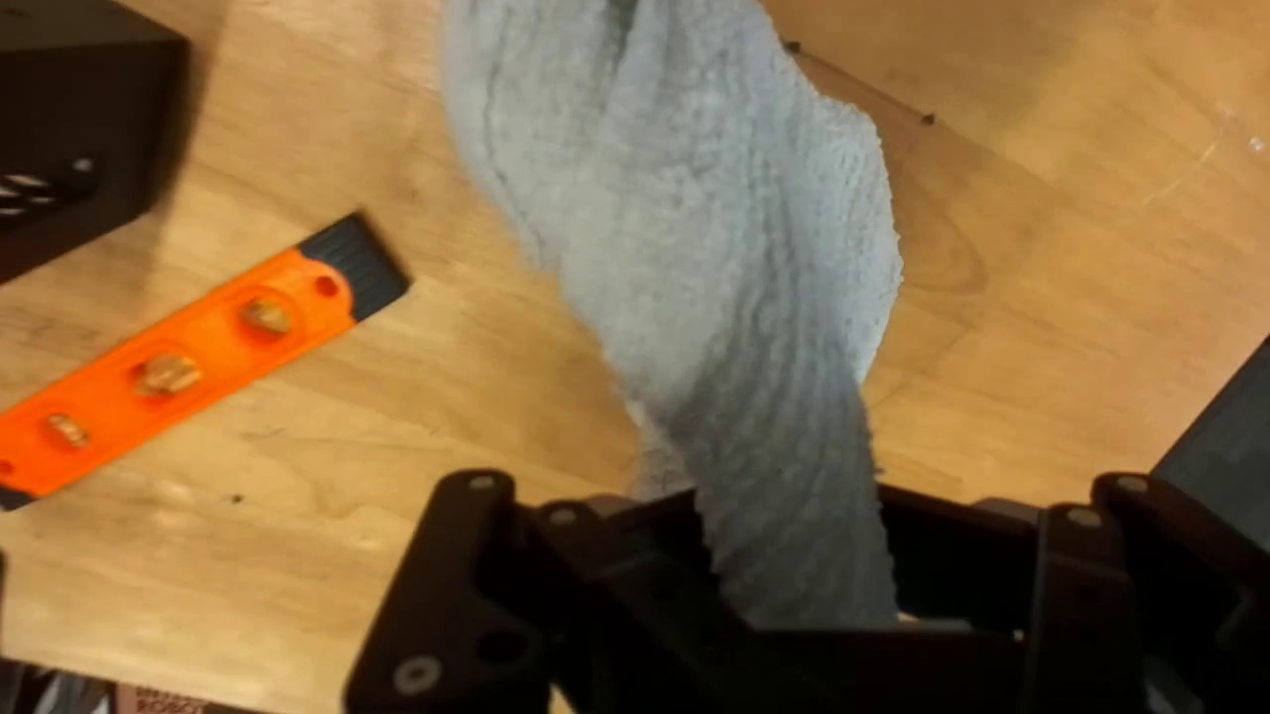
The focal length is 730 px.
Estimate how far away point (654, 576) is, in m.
0.096
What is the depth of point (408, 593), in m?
0.098
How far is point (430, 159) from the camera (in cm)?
30.4
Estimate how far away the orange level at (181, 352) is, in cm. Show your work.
True span: about 4.3 cm
Edge pixels: (163, 319), (211, 405)
Span in pixels = sqrt((211 - 163)^2 + (405 - 319)^2) = 98 px
Distance = focal length * true span / span in pixels = 730 * 4.3 / 98 = 32.0 cm
